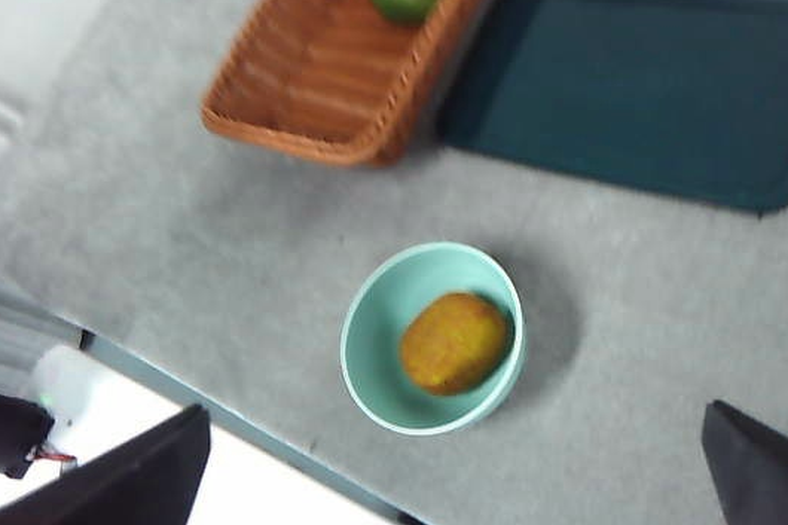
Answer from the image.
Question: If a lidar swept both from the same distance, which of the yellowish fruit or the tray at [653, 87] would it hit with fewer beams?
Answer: The yellowish fruit

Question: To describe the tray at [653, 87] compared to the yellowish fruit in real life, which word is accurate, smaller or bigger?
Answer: Bigger

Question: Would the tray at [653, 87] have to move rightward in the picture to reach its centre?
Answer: No

